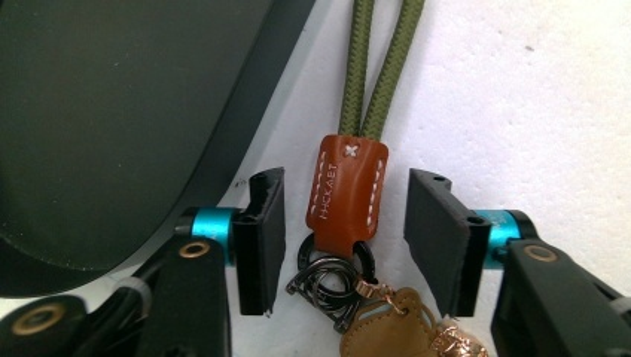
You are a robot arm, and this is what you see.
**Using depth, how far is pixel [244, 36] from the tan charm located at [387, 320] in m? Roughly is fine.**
Measured in 3D, the distance from pixel [244, 36] to the tan charm located at [387, 320] is 0.11 m.

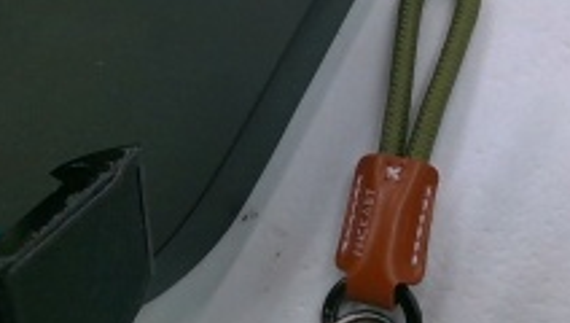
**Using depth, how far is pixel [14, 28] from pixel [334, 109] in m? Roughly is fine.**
Measured in 3D, the distance from pixel [14, 28] to pixel [334, 109] is 0.12 m.

